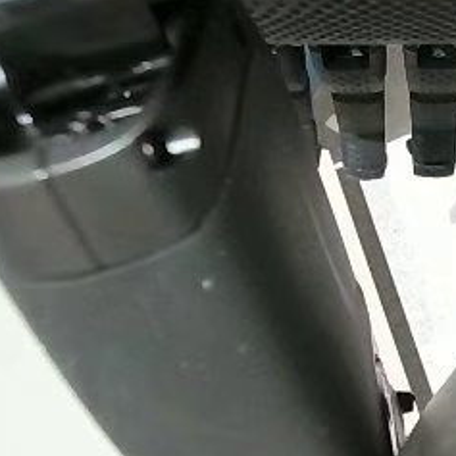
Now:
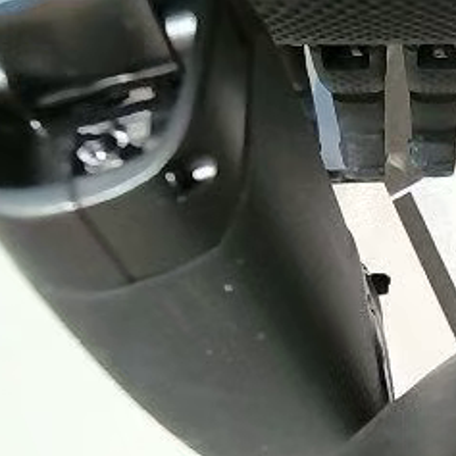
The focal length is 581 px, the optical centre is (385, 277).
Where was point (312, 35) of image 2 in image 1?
on the gripper
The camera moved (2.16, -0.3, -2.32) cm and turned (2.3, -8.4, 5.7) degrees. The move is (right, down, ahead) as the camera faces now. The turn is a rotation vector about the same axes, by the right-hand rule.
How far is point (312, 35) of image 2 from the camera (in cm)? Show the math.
Same point in image 1: it moves with the camera, so can't triangulate
Depth by eye ≈ 7.9 cm
